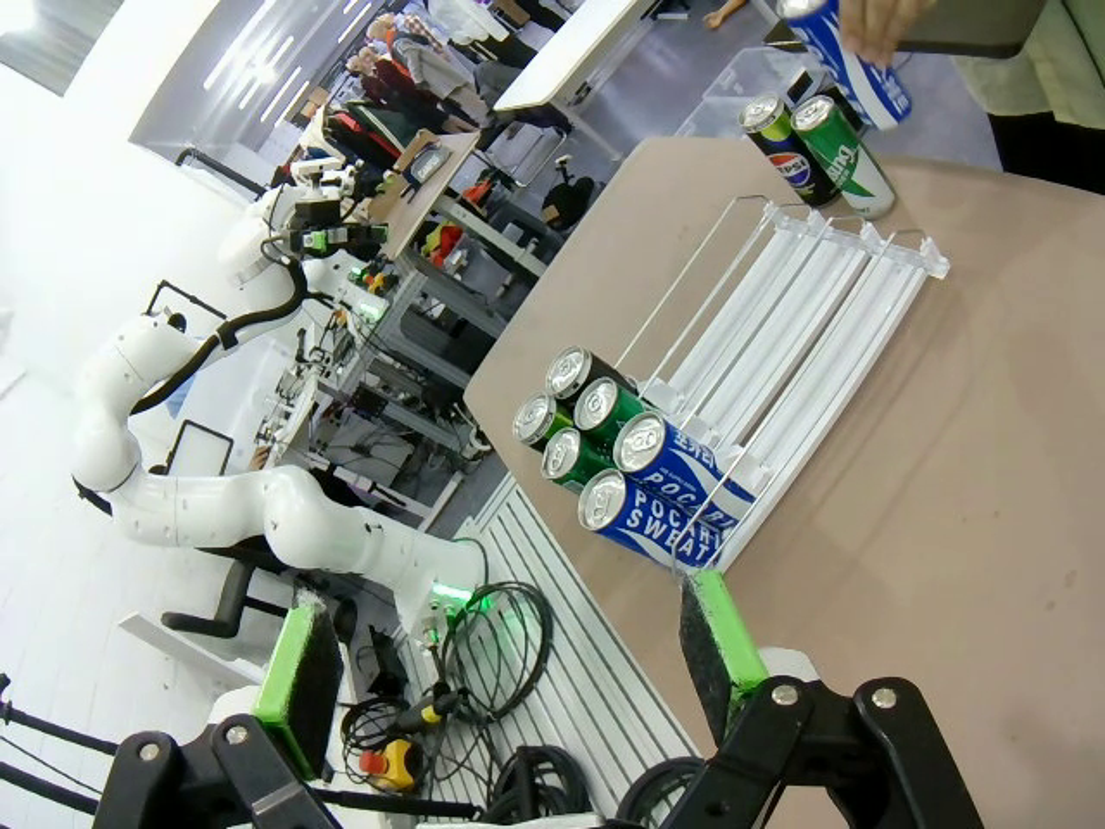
In image coordinates, must the blue Pocari Sweat can at 658,456 move up or down to reach the rack at 815,292? up
Is the blue Pocari Sweat can at 658,456 small enough across to fit between gripper fingers set to 4 cm? no
In the photo, compared with the green can at 819,120, is the blue Pocari Sweat can at 658,456 down or up? down
